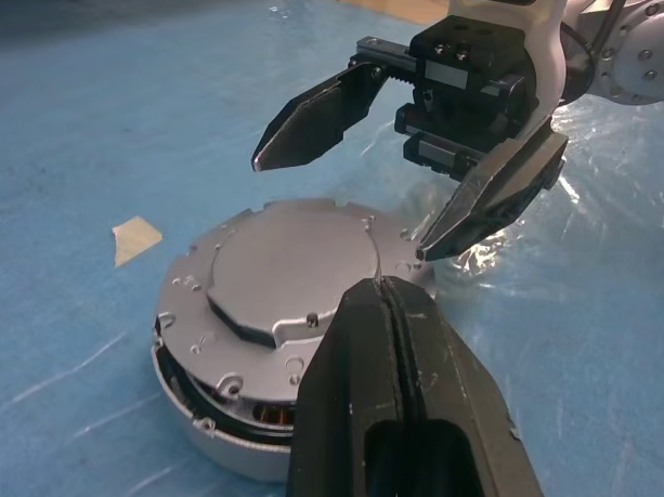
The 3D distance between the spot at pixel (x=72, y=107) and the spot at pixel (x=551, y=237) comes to 353 millimeters.
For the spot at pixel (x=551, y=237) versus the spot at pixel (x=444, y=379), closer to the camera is the spot at pixel (x=444, y=379).
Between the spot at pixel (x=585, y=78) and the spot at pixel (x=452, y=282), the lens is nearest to the spot at pixel (x=585, y=78).
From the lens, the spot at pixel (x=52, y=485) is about 132 millimeters away.
